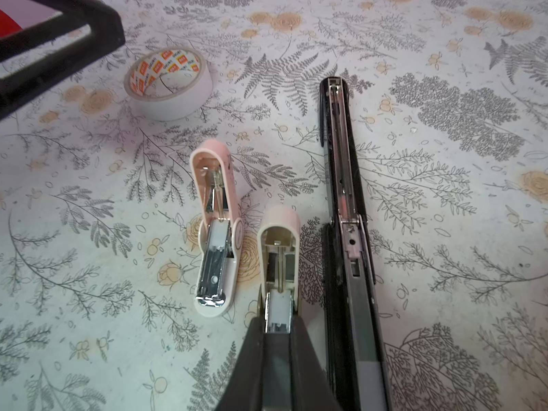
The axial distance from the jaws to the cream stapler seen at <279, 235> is 4.1 centimeters.
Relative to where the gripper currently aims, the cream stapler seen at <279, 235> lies 0.2 centimeters to the right and 1.5 centimeters up.
